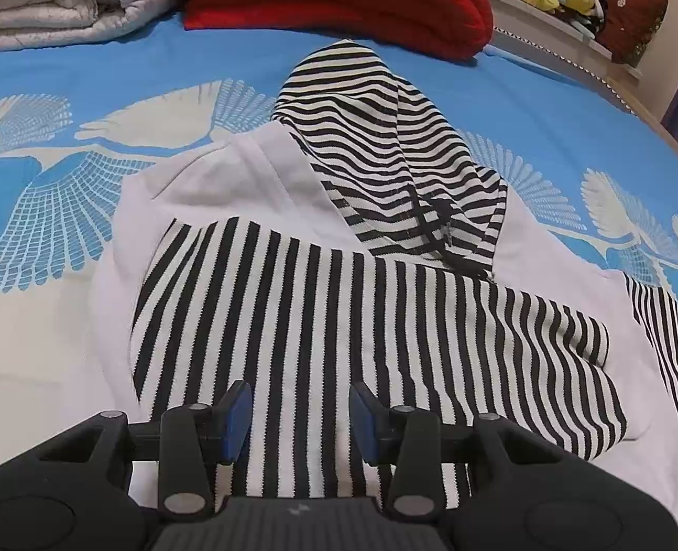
farther target (the point at (169, 475), the point at (369, 362)): point at (369, 362)
the point at (368, 145) range from camera (cm): 36
pixel of the bedspread: (23, 207)
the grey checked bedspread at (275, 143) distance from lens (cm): no grey checked bedspread in view
